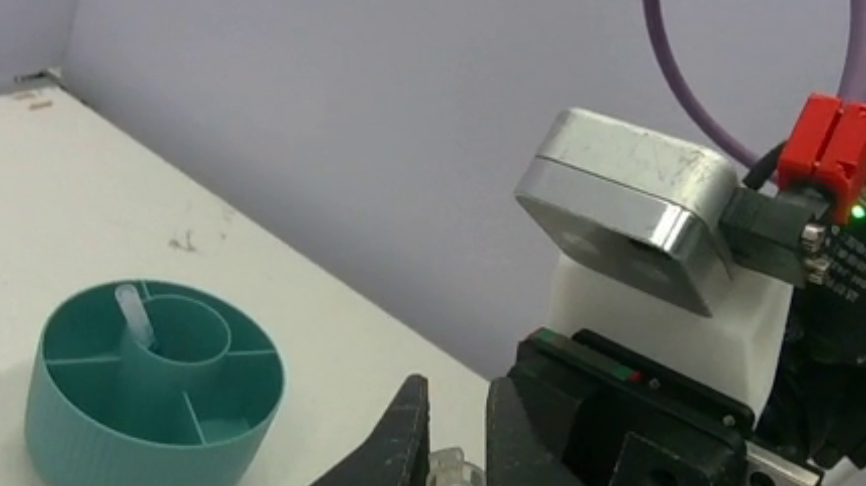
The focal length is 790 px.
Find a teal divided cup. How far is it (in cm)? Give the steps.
Location: (130, 462)
Edges: (35, 366), (261, 441)
Span in pixels = √((261 - 35)² + (441 - 366)²) = 238 px
True span ≈ 13.4 cm
Distance = focal length · true span / span in pixels = 790 · 13.4 / 238 = 44.5 cm
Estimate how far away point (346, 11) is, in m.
0.758
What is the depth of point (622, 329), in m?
0.195
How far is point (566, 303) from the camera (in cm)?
20.2
